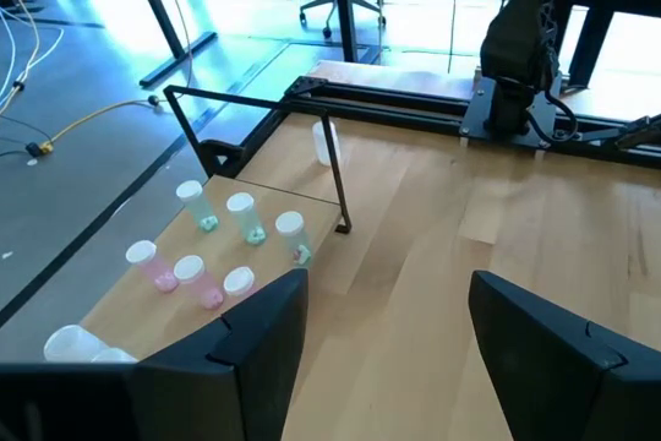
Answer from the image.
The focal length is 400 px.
Prompt: distance gripper fingertips→the white ribbed cap seen at <142, 251>? Answer in mm. No need to be exact.
Response: approx. 346 mm

